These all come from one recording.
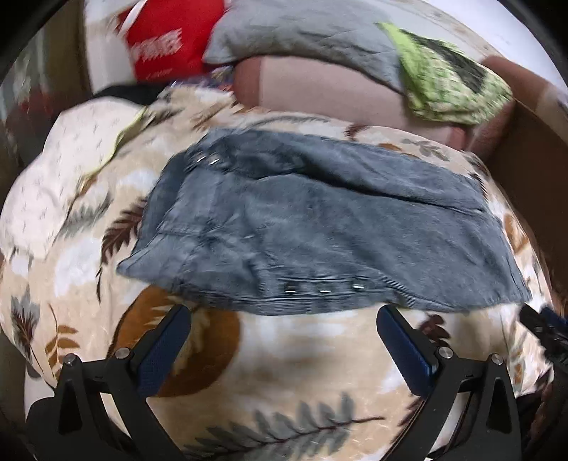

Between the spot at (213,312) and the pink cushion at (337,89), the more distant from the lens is the pink cushion at (337,89).
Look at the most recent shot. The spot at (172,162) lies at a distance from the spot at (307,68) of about 18.5 inches.
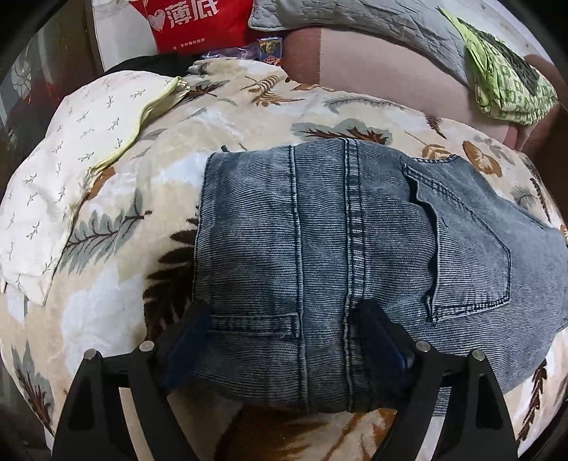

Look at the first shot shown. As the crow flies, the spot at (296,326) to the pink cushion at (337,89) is 24.0 inches.
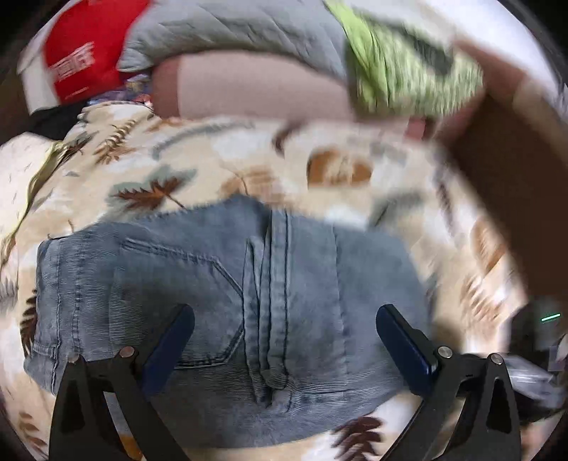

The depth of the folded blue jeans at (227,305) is 7.1 inches.
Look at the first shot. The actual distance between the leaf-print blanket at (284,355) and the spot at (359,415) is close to 3.5 inches.
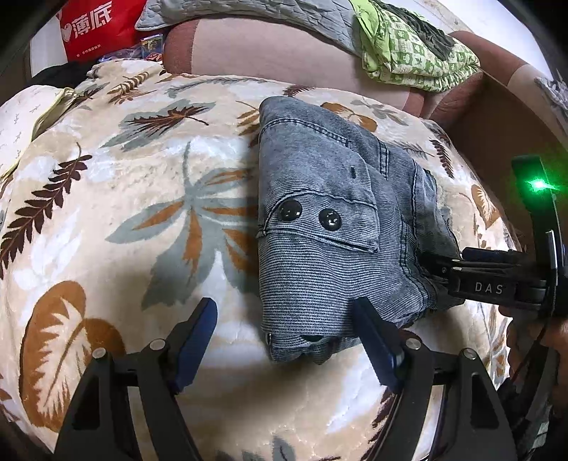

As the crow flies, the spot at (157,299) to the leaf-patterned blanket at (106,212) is 4.0 inches.
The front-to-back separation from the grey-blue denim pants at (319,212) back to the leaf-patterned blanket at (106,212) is 0.9 inches.
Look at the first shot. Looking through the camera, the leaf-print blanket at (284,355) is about 6.5 inches away.
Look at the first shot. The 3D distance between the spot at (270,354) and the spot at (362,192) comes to 9.0 inches.
